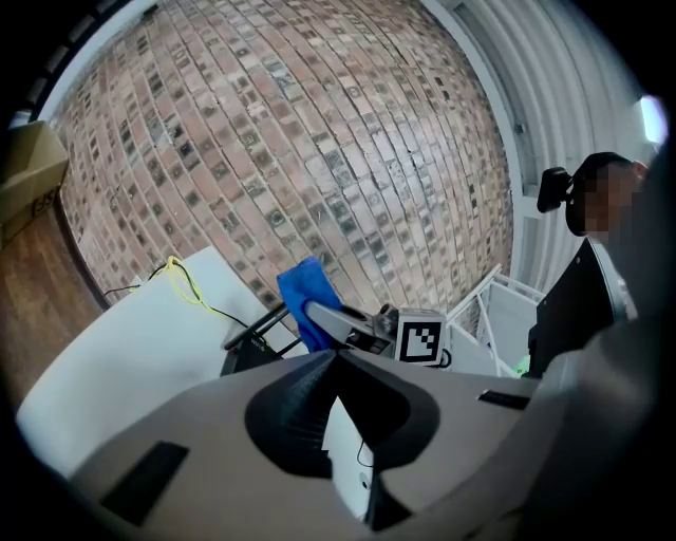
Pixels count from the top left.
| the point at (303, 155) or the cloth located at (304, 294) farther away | The point at (303, 155) |
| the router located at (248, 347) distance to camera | 28.9 cm |
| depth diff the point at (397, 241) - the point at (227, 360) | 36.4 cm |
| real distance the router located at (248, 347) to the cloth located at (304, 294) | 19.7 cm |
